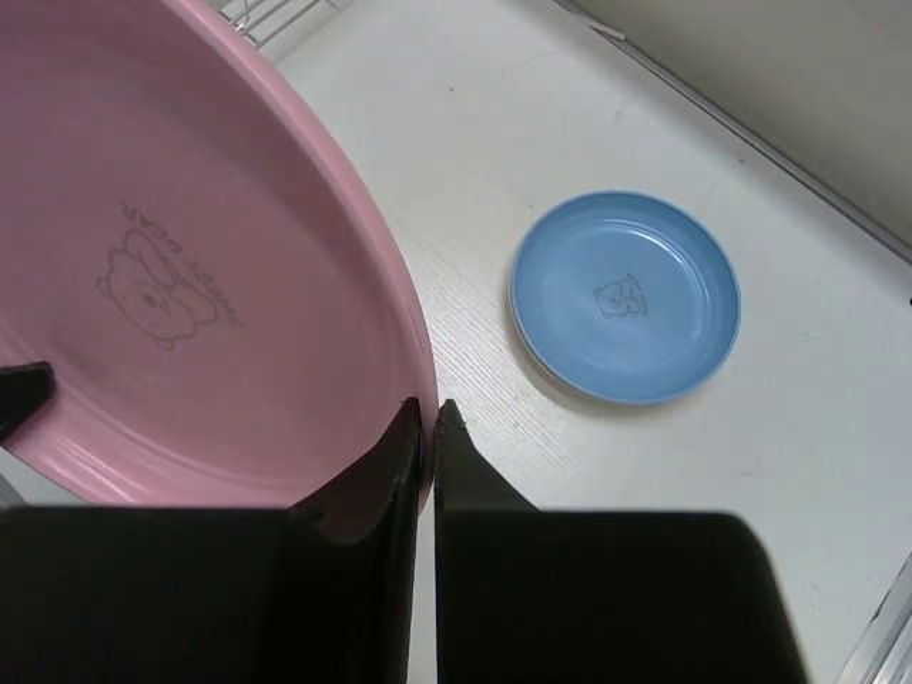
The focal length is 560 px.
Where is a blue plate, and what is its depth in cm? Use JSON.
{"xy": [624, 299], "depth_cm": 50.3}
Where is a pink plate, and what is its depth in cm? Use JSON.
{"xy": [204, 274], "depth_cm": 15.9}
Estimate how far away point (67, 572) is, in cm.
3.1
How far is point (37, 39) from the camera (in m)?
0.129
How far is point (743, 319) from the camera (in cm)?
51.3
